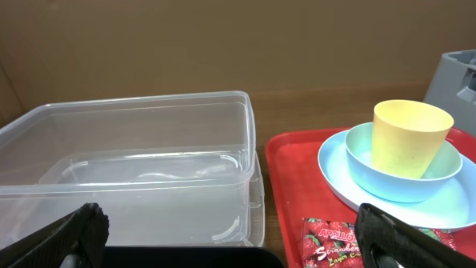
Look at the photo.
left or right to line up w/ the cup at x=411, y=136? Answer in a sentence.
Relative to the gripper, the cup at x=411, y=136 is on the right.
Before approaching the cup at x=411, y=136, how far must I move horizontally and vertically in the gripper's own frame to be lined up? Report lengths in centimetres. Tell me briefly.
Move the gripper 18.9 cm right and 5.8 cm down.
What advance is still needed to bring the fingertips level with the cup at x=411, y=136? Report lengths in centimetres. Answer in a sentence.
The approach depth from the fingertips to the cup at x=411, y=136 is about 16.8 cm.
